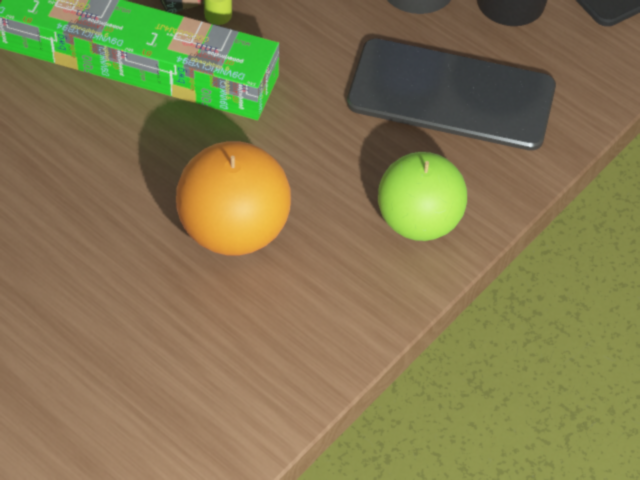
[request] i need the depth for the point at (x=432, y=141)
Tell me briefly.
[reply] Roughly 4.1 ft.
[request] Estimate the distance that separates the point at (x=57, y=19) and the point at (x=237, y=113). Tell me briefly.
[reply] Roughly 0.5 ft.
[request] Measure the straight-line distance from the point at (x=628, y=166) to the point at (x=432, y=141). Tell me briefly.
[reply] Estimated: 2.9 ft.
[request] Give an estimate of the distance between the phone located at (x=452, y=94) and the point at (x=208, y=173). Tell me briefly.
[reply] Roughly 0.7 ft in a straight line.
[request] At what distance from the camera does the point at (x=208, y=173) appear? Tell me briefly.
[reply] It's roughly 3.7 ft from the lens.
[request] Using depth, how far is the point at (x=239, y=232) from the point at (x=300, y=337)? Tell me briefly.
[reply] Close to 0.3 ft.
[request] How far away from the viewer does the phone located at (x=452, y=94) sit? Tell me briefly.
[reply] Close to 4.1 ft.
